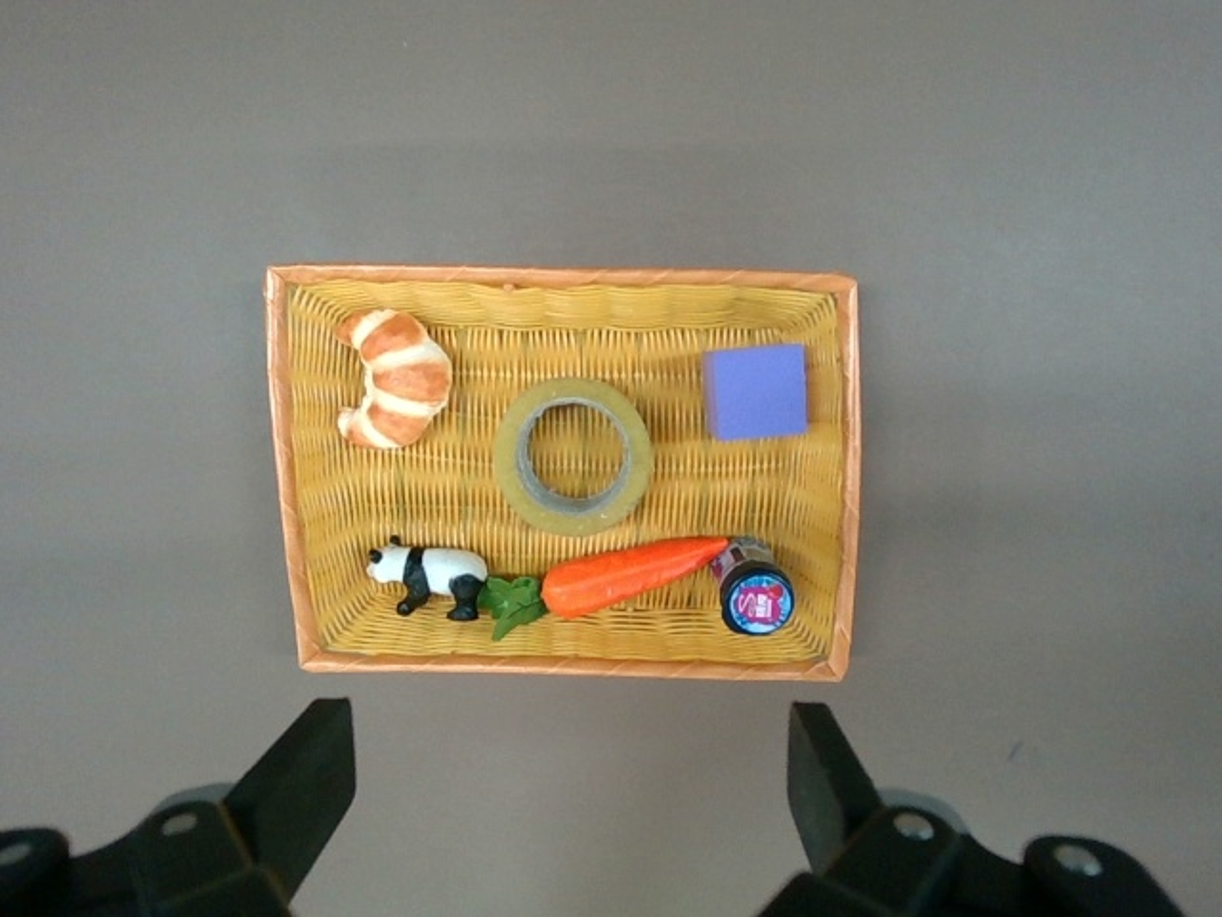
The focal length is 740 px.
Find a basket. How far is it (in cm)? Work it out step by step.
Location: (631, 329)
Edge pixels: (278, 468), (859, 477)
Size in the image = √((859 - 278)² + (477 - 468)²) = 581 px
Actual size ≈ 39.7 cm
Depth = focal length × actual size / size in the image = 740 × 39.7 / 581 = 50.6 cm
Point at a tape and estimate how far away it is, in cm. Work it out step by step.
Location: (548, 511)
Edge pixels: (493, 457), (652, 457)
Size in the image = 652 - 493 = 159 px
Actual size ≈ 11.1 cm
Depth = focal length × actual size / size in the image = 740 × 11.1 / 159 = 51.7 cm
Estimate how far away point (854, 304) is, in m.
0.488
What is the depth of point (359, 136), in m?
0.536
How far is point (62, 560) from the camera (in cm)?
58.0
